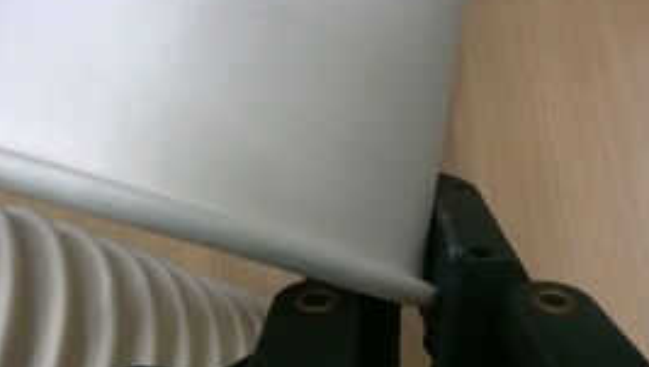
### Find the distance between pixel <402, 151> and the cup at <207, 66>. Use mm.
Looks like 32 millimetres.

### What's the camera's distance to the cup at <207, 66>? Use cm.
That's 7.1 centimetres.

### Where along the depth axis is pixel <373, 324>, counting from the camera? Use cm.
Depth: 8.1 centimetres.

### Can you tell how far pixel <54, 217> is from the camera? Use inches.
That's 14.2 inches.

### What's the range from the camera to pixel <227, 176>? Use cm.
Roughly 6.9 centimetres.

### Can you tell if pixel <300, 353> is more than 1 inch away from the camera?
Yes

